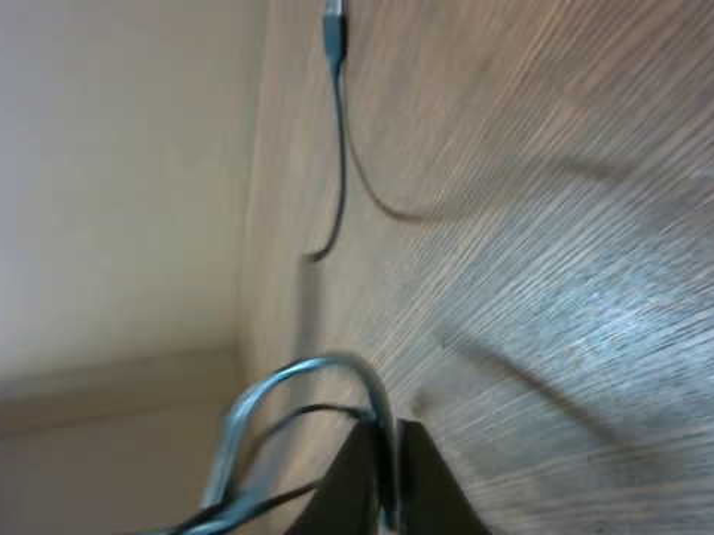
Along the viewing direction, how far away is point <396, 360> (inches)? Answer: Its depth is about 11.3 in.
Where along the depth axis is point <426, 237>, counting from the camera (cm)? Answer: Its depth is about 23.8 cm.
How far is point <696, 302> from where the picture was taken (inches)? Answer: Roughly 4.4 in from the viewpoint.
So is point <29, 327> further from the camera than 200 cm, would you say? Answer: nope
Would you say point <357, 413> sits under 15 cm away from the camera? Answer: nope
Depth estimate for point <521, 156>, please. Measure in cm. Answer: 16.8 cm or so.
